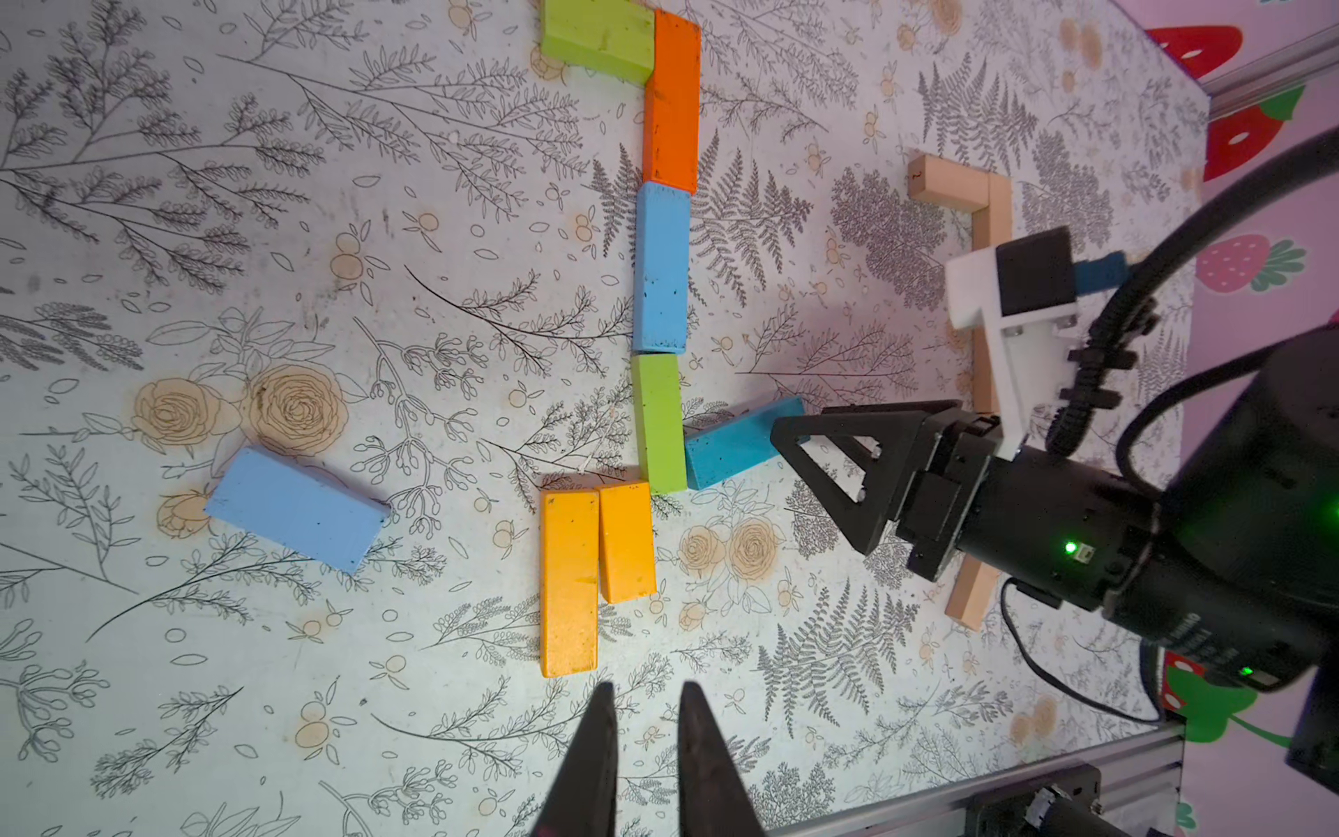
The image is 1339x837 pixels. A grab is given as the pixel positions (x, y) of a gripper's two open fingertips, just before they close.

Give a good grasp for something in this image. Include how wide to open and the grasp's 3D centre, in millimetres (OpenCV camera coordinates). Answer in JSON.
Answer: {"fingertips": [[272, 565], [342, 453]], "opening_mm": 52, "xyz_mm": [-152, 30, 207]}

